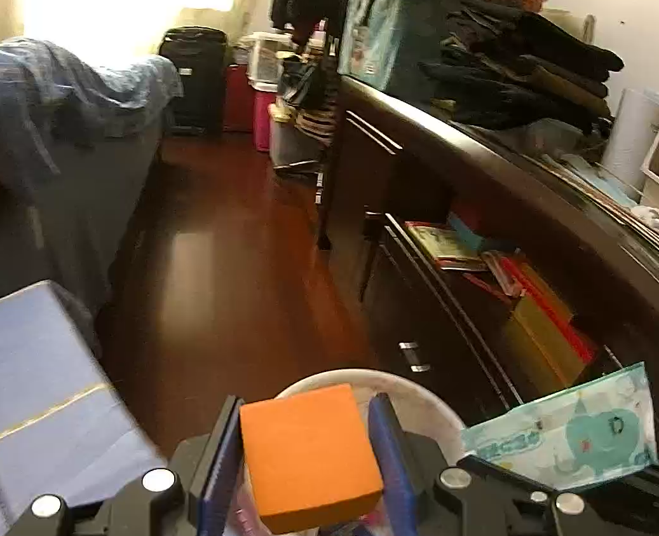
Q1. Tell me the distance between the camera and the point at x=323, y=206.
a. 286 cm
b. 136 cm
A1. b. 136 cm

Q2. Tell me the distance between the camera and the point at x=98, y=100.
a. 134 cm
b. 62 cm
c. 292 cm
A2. b. 62 cm

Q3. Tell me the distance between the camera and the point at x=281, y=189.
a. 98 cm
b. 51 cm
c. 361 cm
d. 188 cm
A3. d. 188 cm

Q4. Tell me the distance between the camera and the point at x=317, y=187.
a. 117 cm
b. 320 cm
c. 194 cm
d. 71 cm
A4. c. 194 cm

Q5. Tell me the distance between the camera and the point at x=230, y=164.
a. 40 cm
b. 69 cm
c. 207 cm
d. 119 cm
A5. c. 207 cm

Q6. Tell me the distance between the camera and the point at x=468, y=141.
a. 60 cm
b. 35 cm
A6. a. 60 cm

